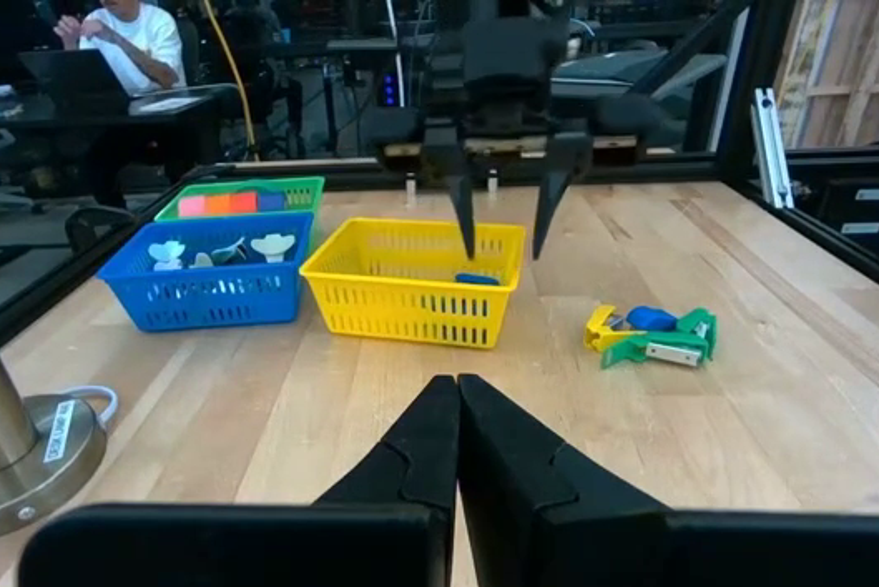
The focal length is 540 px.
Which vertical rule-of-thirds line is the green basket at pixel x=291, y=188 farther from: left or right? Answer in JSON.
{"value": "right"}
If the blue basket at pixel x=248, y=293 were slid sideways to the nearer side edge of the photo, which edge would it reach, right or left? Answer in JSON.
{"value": "left"}
